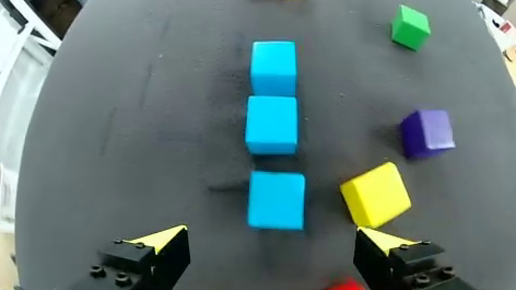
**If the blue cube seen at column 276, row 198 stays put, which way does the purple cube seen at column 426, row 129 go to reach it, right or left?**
Left.

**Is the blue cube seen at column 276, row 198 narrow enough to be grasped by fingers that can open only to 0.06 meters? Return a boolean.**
True

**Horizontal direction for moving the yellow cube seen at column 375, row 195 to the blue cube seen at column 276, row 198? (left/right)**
Left.

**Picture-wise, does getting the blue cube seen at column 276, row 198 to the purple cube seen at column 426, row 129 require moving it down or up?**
Up.

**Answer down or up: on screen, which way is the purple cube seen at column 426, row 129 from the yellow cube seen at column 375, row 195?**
Up.

